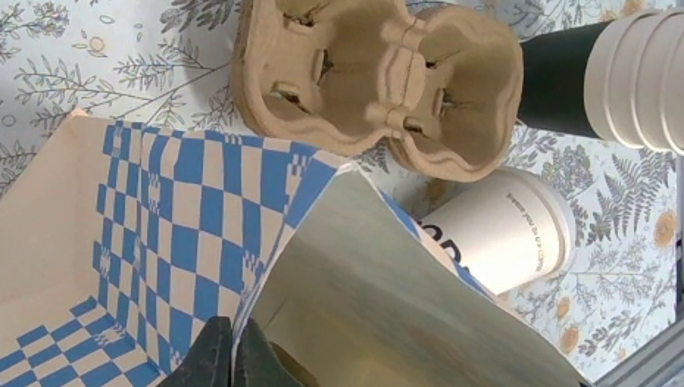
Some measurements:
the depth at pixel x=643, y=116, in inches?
16.4 inches

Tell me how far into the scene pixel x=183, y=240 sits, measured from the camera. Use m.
0.188 metres

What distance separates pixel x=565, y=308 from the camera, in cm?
63.9 centimetres

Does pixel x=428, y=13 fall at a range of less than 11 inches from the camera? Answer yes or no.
no

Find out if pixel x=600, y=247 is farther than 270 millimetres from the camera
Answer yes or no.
yes

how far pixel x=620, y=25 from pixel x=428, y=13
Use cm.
12.7 centimetres

